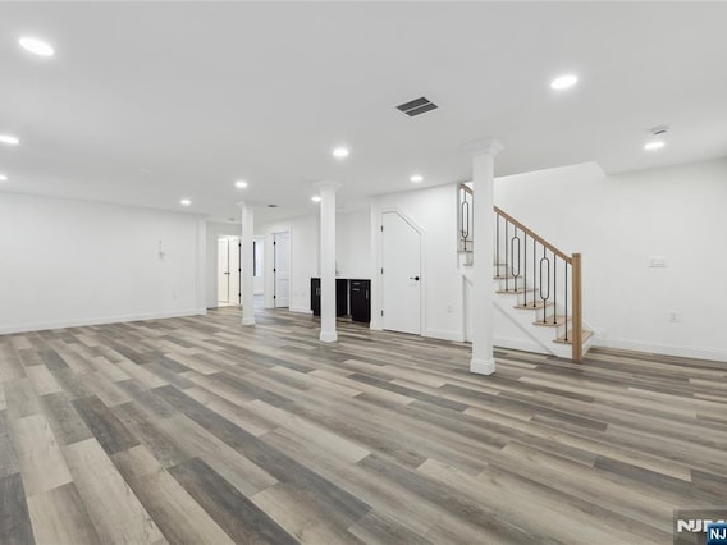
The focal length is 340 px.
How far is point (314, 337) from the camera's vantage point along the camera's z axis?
19.0 feet

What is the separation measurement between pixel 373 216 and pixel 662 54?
4.73m

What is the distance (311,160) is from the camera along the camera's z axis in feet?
14.3

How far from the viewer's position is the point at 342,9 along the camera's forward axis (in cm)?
180

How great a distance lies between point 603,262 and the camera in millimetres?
5272

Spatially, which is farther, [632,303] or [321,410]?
[632,303]

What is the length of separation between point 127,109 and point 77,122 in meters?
0.68

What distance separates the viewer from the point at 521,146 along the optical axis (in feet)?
13.1

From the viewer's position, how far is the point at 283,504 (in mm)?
1666

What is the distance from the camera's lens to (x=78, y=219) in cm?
659

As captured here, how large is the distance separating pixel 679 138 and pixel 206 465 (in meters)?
5.37

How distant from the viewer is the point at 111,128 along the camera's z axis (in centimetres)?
322

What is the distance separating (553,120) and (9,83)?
4514 mm

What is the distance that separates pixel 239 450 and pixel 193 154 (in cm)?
349

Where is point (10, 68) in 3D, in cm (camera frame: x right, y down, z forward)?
(-243, -141, 219)

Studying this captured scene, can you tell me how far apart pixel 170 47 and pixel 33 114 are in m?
1.93

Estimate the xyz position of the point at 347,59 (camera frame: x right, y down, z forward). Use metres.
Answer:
(-0.11, -1.41, 2.24)

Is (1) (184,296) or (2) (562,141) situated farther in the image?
(1) (184,296)

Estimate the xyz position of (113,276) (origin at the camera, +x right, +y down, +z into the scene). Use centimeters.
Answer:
(-546, 9, 707)

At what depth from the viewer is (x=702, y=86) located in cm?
273

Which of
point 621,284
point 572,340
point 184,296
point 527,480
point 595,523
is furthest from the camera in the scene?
point 184,296

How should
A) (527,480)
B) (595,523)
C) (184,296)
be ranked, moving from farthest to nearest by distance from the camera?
(184,296) → (527,480) → (595,523)
